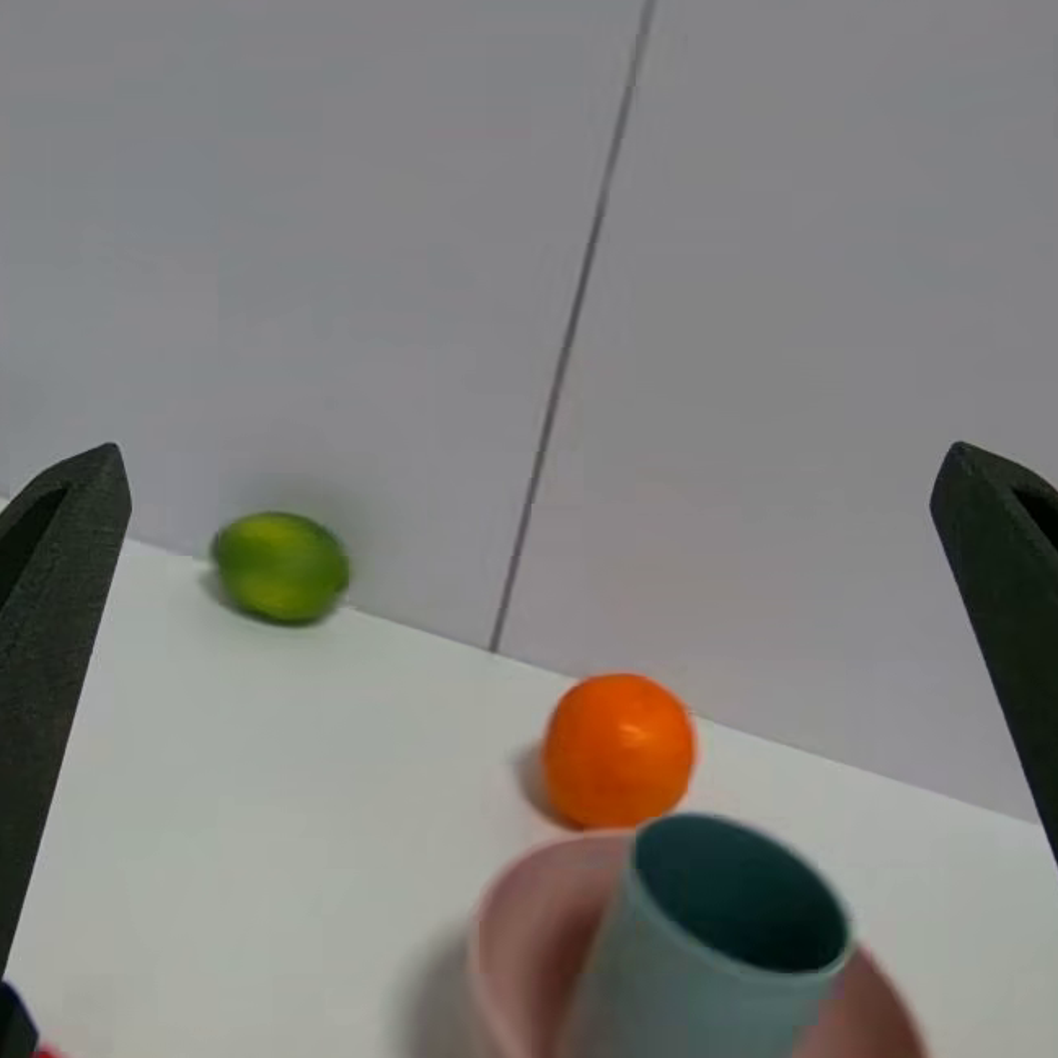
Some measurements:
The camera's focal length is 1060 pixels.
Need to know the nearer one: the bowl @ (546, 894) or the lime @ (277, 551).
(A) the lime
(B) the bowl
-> (B) the bowl
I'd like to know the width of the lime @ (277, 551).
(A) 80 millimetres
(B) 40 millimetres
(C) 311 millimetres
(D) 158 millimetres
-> (A) 80 millimetres
